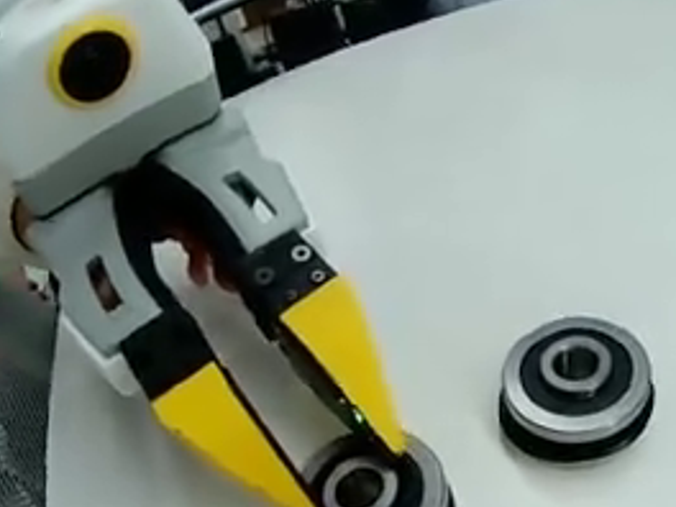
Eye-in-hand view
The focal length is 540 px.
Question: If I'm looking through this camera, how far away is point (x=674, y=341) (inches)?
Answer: 5.8

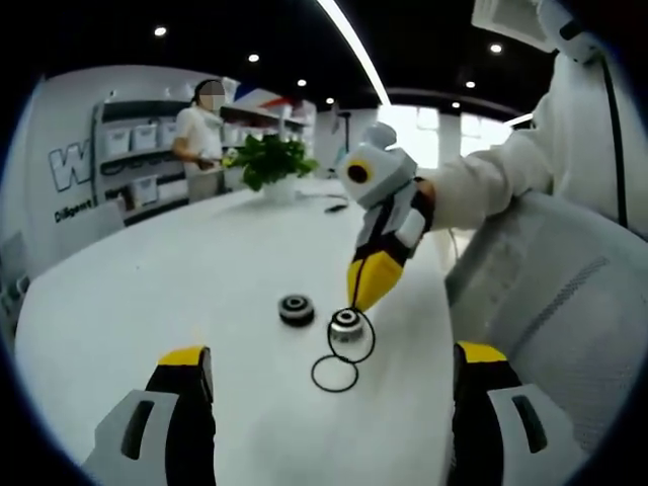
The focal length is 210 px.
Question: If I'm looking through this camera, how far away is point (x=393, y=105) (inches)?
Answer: 164.6

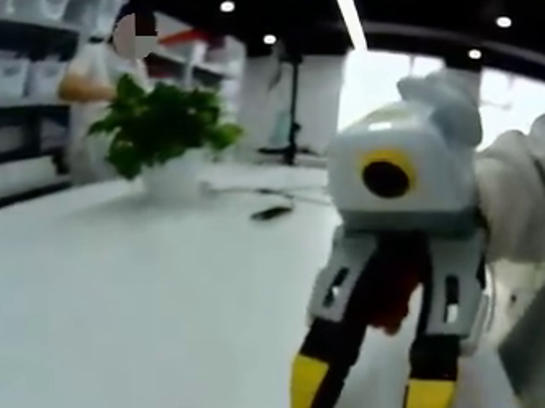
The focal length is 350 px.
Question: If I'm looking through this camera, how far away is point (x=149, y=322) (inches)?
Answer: 10.7

